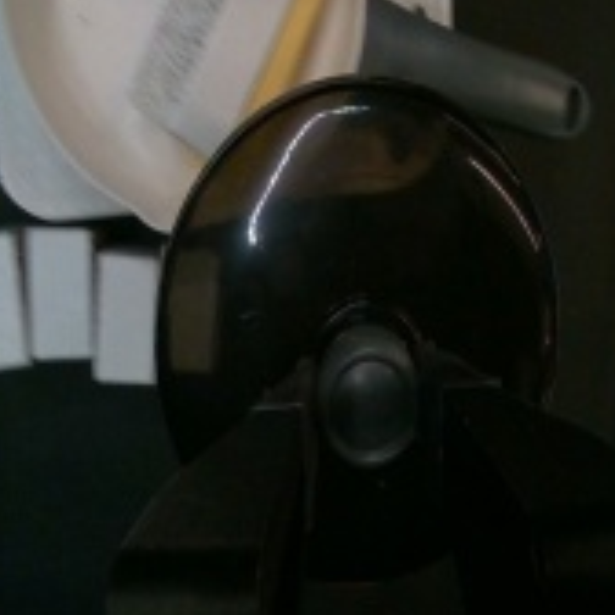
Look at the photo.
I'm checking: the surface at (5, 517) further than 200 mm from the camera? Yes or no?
yes
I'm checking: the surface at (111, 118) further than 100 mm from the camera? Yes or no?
yes
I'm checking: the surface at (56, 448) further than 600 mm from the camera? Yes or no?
no
